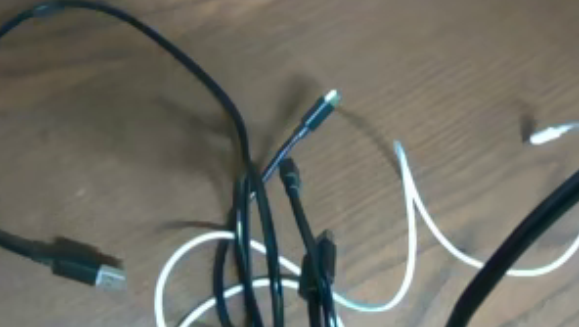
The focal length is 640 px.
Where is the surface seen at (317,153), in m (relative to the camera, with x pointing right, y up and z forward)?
(0.017, 0.006, 0.369)

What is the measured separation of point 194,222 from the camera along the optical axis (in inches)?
13.50

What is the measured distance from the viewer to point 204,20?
14.53 inches

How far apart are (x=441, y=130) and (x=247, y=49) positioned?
129 mm

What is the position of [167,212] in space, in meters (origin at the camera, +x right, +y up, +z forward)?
(-0.063, -0.026, 0.340)

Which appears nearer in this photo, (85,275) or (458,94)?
(85,275)

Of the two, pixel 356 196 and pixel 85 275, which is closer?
pixel 85 275

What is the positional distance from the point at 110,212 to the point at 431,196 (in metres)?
0.183

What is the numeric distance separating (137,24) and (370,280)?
192 mm

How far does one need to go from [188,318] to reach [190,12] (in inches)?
6.64

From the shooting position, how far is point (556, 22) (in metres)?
0.437

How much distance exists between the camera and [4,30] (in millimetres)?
339

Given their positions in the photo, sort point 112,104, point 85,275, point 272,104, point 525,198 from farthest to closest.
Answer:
point 525,198
point 272,104
point 112,104
point 85,275

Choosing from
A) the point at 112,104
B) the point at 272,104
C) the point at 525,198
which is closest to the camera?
the point at 112,104

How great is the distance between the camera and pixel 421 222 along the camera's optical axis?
14.80 inches

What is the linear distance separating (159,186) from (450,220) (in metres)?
0.172

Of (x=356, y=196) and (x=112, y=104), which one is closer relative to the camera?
(x=112, y=104)

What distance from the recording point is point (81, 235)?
1.073 feet

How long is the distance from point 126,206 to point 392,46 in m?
0.187

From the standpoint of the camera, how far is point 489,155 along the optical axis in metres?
0.399

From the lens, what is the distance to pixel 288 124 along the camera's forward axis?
14.50 inches

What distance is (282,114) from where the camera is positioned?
1.209 feet

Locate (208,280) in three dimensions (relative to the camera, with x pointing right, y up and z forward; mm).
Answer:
(-41, -61, 338)
